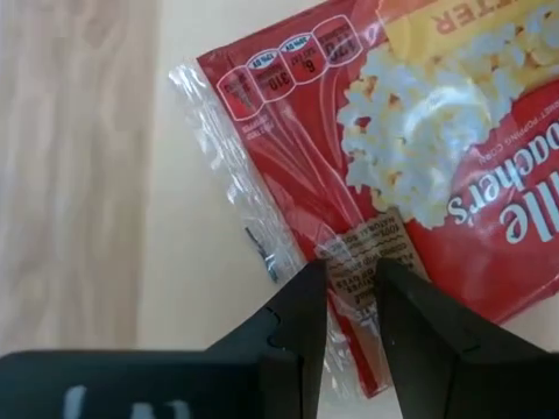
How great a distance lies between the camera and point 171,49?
11.5cm

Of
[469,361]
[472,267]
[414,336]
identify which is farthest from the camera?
[472,267]

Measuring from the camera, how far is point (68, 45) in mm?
115

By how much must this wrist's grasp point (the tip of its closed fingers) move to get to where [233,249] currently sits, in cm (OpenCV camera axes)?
(-3.4, -0.8, 0.1)

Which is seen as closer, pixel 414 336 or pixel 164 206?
pixel 414 336

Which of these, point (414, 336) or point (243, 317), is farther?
point (243, 317)

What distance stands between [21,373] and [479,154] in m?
0.110

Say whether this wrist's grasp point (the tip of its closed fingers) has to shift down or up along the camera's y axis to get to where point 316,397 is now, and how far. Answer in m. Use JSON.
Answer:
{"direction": "down", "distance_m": 0.024}

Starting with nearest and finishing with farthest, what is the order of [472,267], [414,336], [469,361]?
1. [469,361]
2. [414,336]
3. [472,267]

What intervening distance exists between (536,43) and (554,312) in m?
0.080

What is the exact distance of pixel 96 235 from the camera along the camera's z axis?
4.31 inches

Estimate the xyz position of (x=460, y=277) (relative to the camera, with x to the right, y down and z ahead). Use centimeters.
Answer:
(5.2, 1.9, 10.3)

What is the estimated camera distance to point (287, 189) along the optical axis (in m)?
0.107

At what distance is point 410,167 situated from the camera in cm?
10.5

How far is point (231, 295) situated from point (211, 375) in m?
0.071

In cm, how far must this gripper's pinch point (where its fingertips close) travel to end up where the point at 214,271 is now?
3.9

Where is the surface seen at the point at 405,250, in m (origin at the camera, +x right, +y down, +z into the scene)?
(0.036, 0.012, 0.105)

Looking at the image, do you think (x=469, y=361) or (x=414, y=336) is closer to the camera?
(x=469, y=361)

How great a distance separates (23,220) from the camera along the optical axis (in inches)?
4.34

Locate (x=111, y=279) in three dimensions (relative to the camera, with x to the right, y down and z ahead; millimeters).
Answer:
(-46, 19, 108)

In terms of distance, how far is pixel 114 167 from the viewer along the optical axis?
0.366 feet

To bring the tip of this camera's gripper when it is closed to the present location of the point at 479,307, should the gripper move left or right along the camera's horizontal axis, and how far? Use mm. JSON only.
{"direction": "right", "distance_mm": 36}

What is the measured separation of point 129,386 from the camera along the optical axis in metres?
0.038

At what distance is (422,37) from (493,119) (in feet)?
0.104

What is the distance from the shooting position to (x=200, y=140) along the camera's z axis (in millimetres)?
111

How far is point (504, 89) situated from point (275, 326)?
0.309 feet
